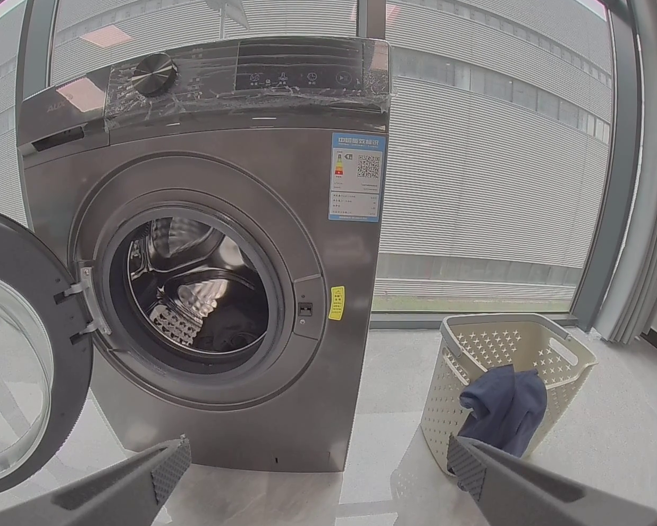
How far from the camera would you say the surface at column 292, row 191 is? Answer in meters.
0.351 meters
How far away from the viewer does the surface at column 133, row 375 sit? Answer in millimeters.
439 millimeters
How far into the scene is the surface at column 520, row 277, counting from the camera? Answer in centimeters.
133.1 centimeters
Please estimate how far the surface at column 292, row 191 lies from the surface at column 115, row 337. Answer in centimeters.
42.1 centimeters
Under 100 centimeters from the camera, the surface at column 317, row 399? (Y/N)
Y
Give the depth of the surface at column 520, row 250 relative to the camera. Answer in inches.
50.3 inches
